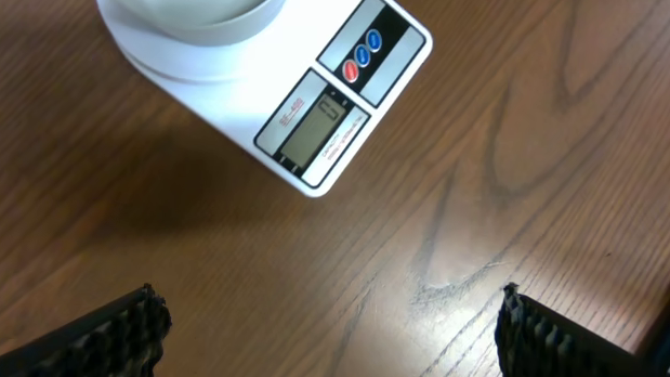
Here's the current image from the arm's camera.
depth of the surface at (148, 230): 25.1 cm
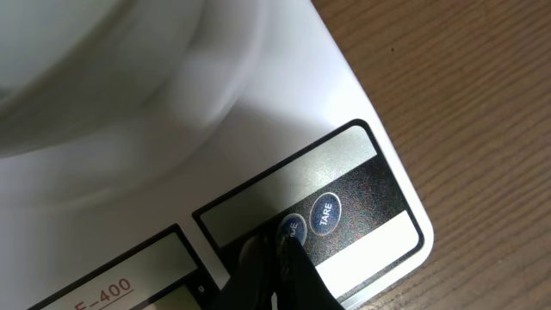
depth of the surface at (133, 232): 9.1 cm
